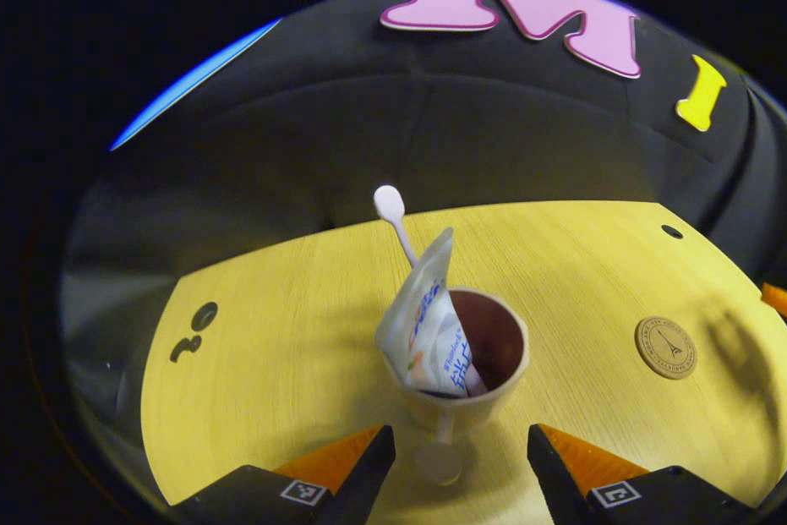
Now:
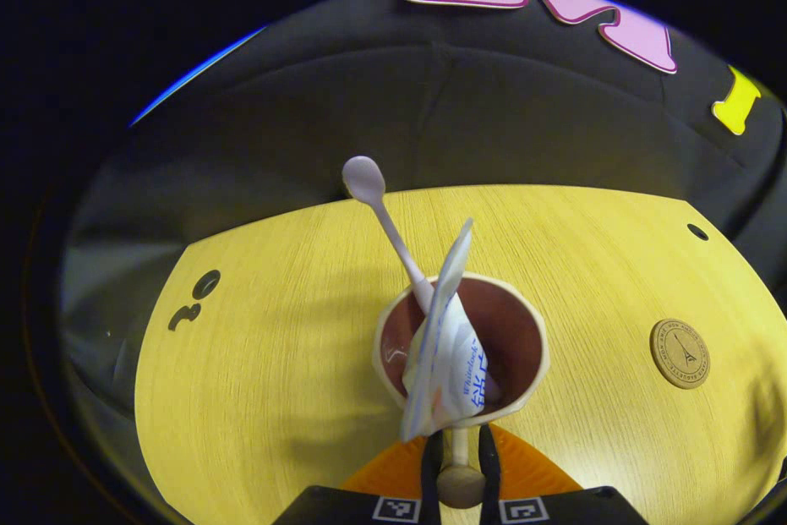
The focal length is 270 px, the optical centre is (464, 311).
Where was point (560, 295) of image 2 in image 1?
[546, 305]
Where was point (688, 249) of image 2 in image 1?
[664, 249]
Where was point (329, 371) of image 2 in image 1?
[337, 392]
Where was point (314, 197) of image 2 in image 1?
[305, 227]
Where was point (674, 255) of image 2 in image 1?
[650, 257]
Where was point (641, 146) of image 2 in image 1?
[609, 156]
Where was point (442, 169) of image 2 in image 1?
[424, 195]
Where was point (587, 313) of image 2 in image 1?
[572, 319]
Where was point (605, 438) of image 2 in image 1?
[605, 431]
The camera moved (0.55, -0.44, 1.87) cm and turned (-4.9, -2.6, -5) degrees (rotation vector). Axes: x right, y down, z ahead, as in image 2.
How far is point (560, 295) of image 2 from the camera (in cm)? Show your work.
In image 1: (546, 305)
Lens distortion: small
With the camera's turn undone = (546, 305) rotated by (4.9, 2.6, 5) degrees = (561, 289)
Parallax in y = 289 - 295 = -6 px, too small to triangulate
Estimated depth ≈ 26.2 cm
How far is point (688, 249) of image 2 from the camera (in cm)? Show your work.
In image 1: (664, 249)
Lens distortion: too large to triangulate
Estimated depth ≈ 33.3 cm
